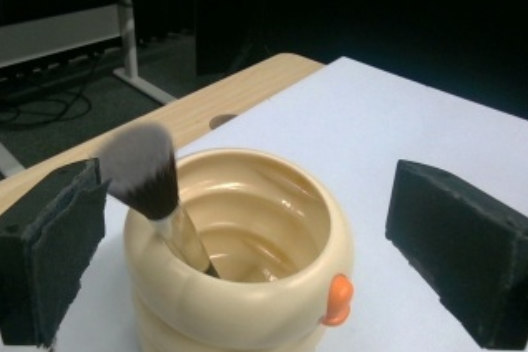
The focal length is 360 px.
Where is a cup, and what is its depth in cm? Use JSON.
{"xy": [253, 288], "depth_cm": 13.1}
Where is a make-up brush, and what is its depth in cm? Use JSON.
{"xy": [140, 173], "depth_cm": 9.7}
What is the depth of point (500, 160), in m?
0.363
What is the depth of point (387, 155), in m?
0.361
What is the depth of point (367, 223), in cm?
28.9
